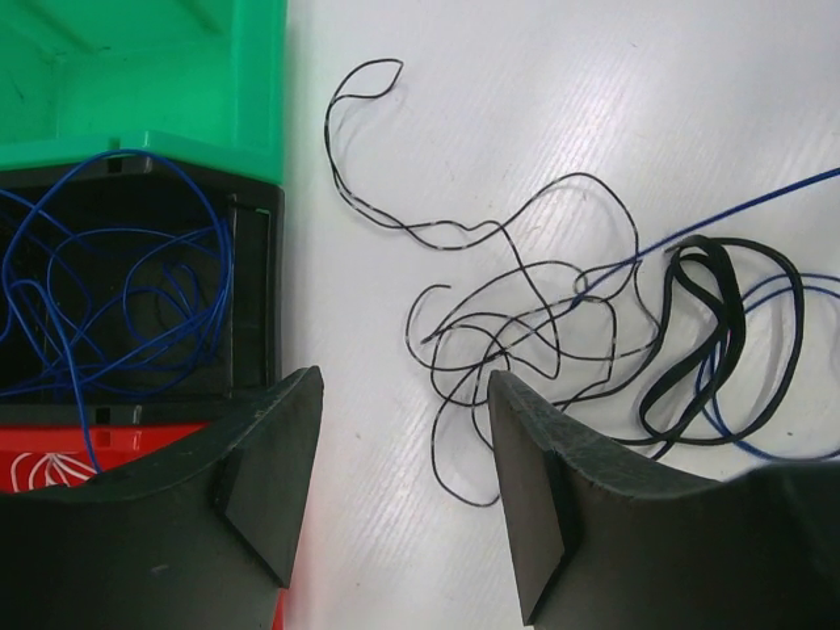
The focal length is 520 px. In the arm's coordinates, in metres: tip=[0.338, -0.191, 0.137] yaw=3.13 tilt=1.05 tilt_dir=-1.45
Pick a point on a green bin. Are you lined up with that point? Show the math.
Green bin: pixel (176, 79)
Where the gripper would land if lowered vertically: (464, 387)
Offset right in the picture: about -0.176 m
Offset up in the picture: about 0.192 m
Picture right, in the arm's axes = (cos(yaw), sin(yaw)) = (cos(3.13), sin(3.13)) = (-1.000, 0.012)
Picture up, in the arm's axes = (-sin(yaw), cos(yaw)) = (-0.012, -1.000)
Move = offset right * picture right + offset up * picture up = -0.176 * (-1.000, 0.012) + 0.192 * (-0.012, -1.000) = (0.174, -0.194) m
Goal = tip + move = (0.338, -0.191) + (0.174, -0.194) = (0.512, -0.385) m
Distance to move = sqrt(0.174^2 + (-0.194)^2) = 0.261 m
Lined up (within 0.02 m)? 0.261 >= 0.02, so no
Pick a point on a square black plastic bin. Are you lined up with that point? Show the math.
Square black plastic bin: pixel (135, 190)
Where the gripper would land if lowered vertically: (464, 387)
Offset right in the picture: about -0.149 m
Offset up in the picture: about 0.093 m
Picture right, in the arm's axes = (cos(yaw), sin(yaw)) = (cos(3.13), sin(3.13)) = (-1.000, 0.012)
Picture up, in the arm's axes = (-sin(yaw), cos(yaw)) = (-0.012, -1.000)
Move = offset right * picture right + offset up * picture up = -0.149 * (-1.000, 0.012) + 0.093 * (-0.012, -1.000) = (0.148, -0.095) m
Goal = tip + move = (0.338, -0.191) + (0.148, -0.095) = (0.486, -0.286) m
Distance to move = sqrt(0.148^2 + (-0.095)^2) = 0.176 m
Lined up (within 0.02 m)? 0.176 >= 0.02, so no
